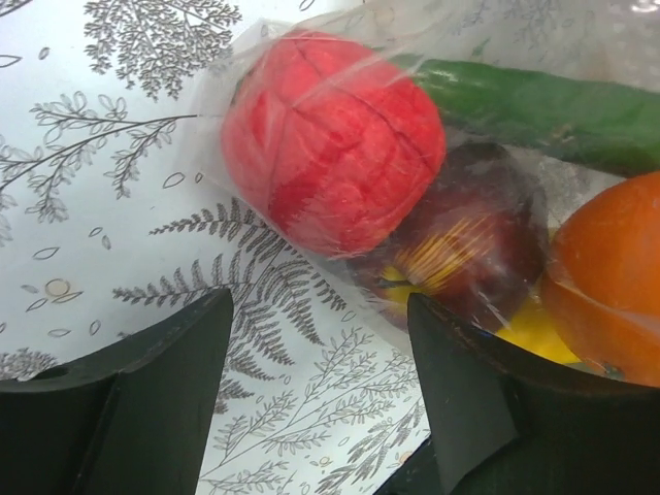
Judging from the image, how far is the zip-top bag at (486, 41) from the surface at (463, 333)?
145 millimetres

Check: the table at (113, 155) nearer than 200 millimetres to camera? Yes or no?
yes

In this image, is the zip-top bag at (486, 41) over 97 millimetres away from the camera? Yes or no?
yes

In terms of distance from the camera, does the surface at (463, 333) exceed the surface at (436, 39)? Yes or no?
no

